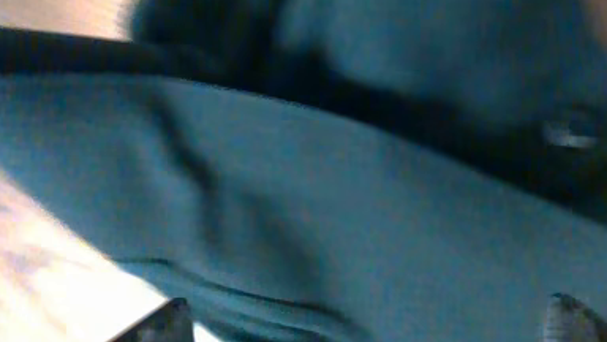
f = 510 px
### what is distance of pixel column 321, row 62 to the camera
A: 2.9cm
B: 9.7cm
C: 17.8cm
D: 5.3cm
C

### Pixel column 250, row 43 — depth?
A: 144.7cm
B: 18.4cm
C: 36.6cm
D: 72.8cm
B

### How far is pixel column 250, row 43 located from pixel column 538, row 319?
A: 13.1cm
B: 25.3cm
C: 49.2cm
A

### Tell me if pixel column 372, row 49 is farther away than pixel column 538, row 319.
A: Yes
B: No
A

